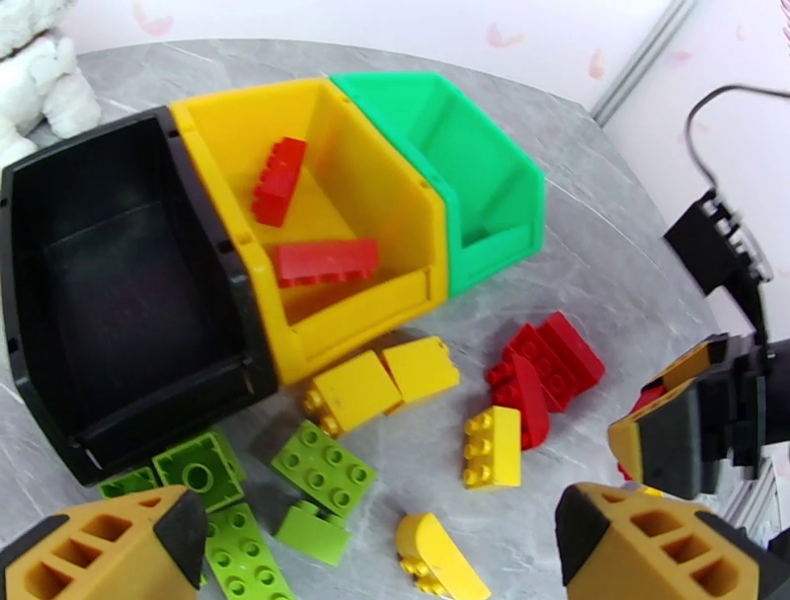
Imagine wiping the image blank with a sideways stroke beginning at the left border. Does the black bin at <135, 336> vanish ahead of the centre point?
Yes.
For the part of the black bin at <135, 336> to be kept by the crop, which half of the frame should be trimmed off, right or left?
Right.
To approach the yellow brick at <350, 395> from the side away from the yellow lego at <492, 453>, do I come in from the right or left, in the camera view?
Left.
If the gripper slid straight sideways into the yellow lego at <492, 453>, which side of the yellow lego at <492, 453>, as the camera sees it, would not take the hit, left or right?
Right.
